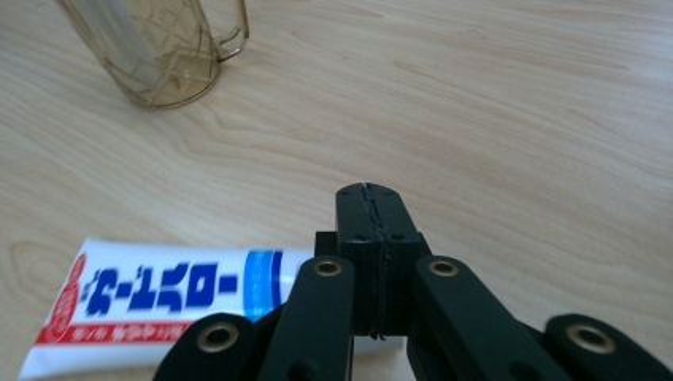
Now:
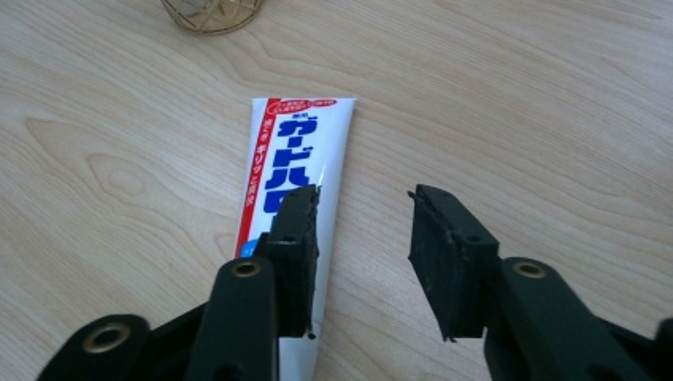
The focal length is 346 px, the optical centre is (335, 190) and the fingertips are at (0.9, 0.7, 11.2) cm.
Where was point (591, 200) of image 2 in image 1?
[580, 271]
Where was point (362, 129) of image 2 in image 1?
[315, 200]
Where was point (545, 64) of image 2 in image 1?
[511, 119]
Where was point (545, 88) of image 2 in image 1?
[514, 144]
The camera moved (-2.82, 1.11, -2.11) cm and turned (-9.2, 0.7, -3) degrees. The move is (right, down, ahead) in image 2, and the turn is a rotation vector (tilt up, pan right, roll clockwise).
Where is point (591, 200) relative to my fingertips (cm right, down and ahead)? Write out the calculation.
In image 1: (580, 271)
Lens distortion: small
With the camera's turn undone = (580, 271) rotated by (9.2, -0.7, 3) degrees = (564, 226)
Disparity in x = 564 - 591 = -27 px
Pixels from centre = 564 - 335 = 229 px
Depth = (focal length · move right - pixels from centre · move ahead) / disparity = (346 · (-2.82) - 229 · (-2.11)) / (-27) = (-975.72 - (-483.19)) / (-27) = -492.53 / (-27) = 18.2 cm
Right of the camera ≈ 13.6 cm
Down from the camera ≈ 0.6 cm
Offset = (right, down, depth) - fingertips = (13.6, 0.6, 18.2) - (0.9, 0.7, 11.2) = (12.7, -0.1, 7.0) cm
Between the fingers? no
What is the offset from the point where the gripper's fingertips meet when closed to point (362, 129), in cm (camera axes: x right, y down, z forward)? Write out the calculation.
In image 1: (315, 200)
Lens distortion: small
With the camera's turn undone = (315, 200) rotated by (9.2, -0.7, 3) degrees = (312, 143)
Disparity in x = 312 - 362 = -50 px
Pixels from centre = 312 - 335 = -23 px
Depth = (focal length · move right - pixels from centre · move ahead) / disparity = (346 · (-2.82) - (-23) · (-2.11)) / (-50) = (-975.72 - 48.53) / (-50) = -1024.25 / (-50) = 20.5 cm
Right of the camera = (x - centre x) · depth / focal length = (362 - 335) · 20.5 / 346 = 1.6 cm
Down from the camera = (y - centre y) · depth / focal length = (129 - 190) · 20.5 / 346 = -3.6 cm
Offset = (right, down, depth) - fingertips = (1.6, -3.6, 20.5) - (0.9, 0.7, 11.2) = (0.7, -4.3, 9.3) cm
Between the fingers? no
